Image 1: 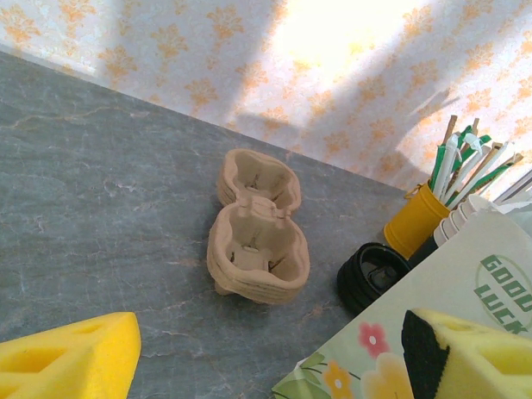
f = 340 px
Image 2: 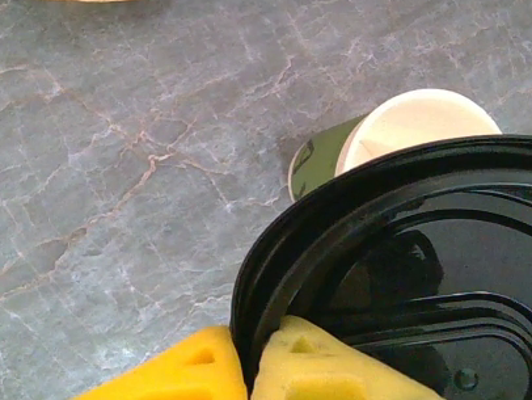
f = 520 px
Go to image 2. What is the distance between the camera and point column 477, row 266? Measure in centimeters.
Point column 477, row 266 sits 10.3 centimeters from the camera.
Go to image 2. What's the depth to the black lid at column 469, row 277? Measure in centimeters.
The camera sees the black lid at column 469, row 277 at a depth of 10.4 centimeters.
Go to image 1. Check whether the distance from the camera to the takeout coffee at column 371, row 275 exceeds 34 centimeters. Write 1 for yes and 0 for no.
1
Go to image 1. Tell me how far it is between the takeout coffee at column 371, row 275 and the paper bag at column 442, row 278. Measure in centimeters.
The direct distance between the takeout coffee at column 371, row 275 and the paper bag at column 442, row 278 works out to 25.5 centimeters.
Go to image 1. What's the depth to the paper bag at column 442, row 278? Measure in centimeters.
The paper bag at column 442, row 278 is at a depth of 18.1 centimeters.
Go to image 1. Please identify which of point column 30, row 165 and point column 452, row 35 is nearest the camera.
Checking point column 30, row 165 against point column 452, row 35, the one with less depth is point column 30, row 165.
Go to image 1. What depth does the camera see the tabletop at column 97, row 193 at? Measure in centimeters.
The depth of the tabletop at column 97, row 193 is 39.5 centimeters.
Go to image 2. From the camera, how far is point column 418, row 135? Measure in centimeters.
The camera is separated from point column 418, row 135 by 24.3 centimeters.
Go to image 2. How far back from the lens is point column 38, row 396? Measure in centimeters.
The depth of point column 38, row 396 is 29.1 centimeters.
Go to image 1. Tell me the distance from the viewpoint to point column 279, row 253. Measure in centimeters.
Along the camera's viewing axis, point column 279, row 253 is 39.0 centimeters out.
